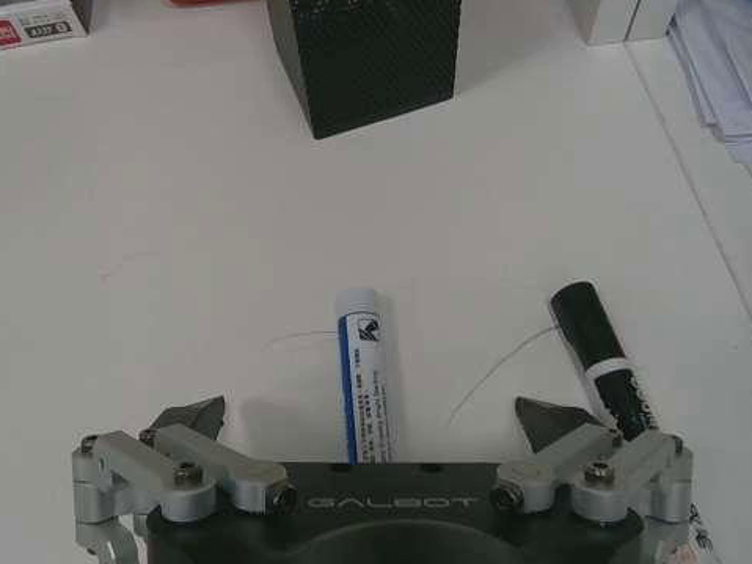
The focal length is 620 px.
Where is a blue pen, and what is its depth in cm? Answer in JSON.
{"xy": [361, 374], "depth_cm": 21.5}
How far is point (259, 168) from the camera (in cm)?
28.6
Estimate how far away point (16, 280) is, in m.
0.27
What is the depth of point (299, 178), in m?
0.28
